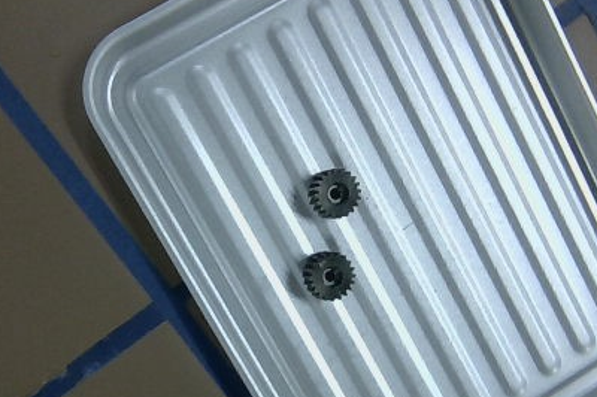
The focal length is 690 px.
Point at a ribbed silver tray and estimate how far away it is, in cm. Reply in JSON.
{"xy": [520, 142], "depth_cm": 31.8}
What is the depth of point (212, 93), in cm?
29.5
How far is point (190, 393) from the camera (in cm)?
30.9
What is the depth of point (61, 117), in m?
0.289
